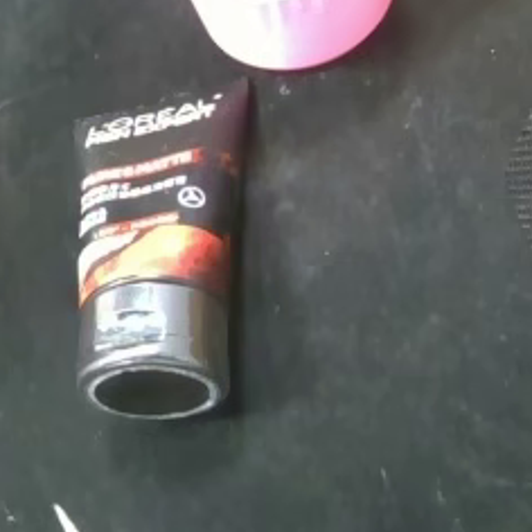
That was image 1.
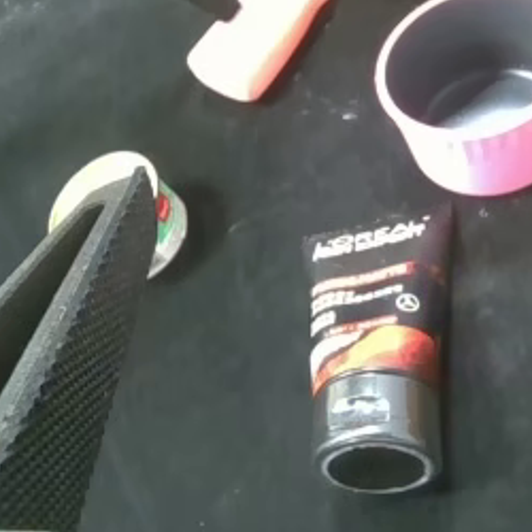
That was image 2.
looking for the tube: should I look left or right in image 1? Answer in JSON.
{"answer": "left"}
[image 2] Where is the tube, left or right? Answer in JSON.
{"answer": "right"}
